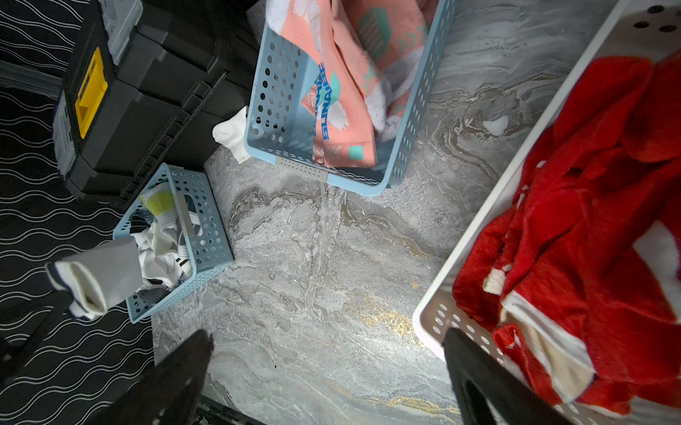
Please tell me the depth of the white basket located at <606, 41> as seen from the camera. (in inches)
6.1 inches.
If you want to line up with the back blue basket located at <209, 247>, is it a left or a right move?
Left.
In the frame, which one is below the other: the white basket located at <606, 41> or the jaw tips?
The jaw tips.
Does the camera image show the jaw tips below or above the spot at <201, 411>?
Above.
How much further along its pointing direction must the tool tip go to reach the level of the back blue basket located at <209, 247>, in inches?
11.5 inches.
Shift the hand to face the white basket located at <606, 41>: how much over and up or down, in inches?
Right: 7.0 inches / up: 4.3 inches.
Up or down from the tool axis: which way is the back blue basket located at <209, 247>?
Down.
